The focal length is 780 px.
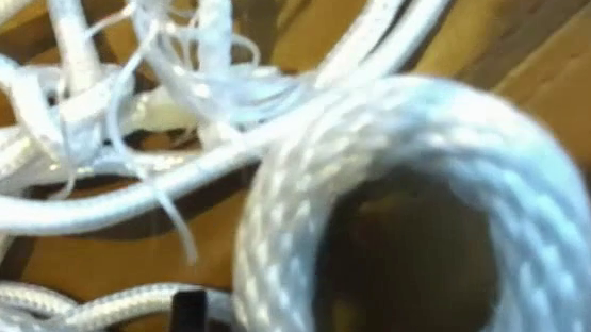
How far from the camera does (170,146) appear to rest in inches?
6.84

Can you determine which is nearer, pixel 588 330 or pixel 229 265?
pixel 588 330

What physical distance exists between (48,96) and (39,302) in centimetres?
4.8

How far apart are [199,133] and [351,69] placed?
0.04 m

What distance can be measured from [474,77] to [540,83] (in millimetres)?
13

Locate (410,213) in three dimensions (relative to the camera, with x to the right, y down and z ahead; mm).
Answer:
(25, 11, 175)

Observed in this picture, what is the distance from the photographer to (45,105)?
0.17 meters

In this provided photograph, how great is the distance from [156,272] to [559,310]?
87mm

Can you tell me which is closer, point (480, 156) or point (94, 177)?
point (480, 156)

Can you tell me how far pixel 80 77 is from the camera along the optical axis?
0.545 feet

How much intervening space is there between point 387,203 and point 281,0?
0.05 m

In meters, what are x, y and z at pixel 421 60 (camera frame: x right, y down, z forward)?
(0.026, -0.022, 0.171)

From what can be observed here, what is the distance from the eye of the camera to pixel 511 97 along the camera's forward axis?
0.17m

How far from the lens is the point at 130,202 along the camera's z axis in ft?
0.54

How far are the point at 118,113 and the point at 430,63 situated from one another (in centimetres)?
6.7

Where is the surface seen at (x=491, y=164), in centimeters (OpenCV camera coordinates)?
(3.5, 0.0, 14.4)

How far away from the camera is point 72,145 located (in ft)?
0.54

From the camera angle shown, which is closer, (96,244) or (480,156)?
(480,156)

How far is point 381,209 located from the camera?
6.90 inches

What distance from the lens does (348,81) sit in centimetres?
16.3

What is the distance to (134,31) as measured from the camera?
6.62 inches
